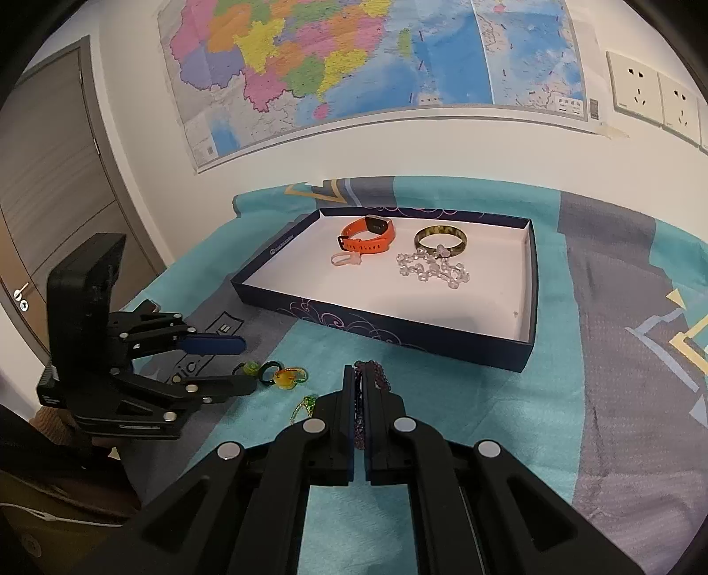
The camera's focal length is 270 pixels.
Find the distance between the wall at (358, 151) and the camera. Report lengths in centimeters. about 40.1 cm
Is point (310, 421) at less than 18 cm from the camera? yes
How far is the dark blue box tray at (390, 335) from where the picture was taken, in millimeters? about 203 mm
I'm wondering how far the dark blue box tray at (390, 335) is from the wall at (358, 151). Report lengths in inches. about 13.5 in
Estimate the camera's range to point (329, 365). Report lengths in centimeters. about 20.9 cm
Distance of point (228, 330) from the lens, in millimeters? about 271 mm
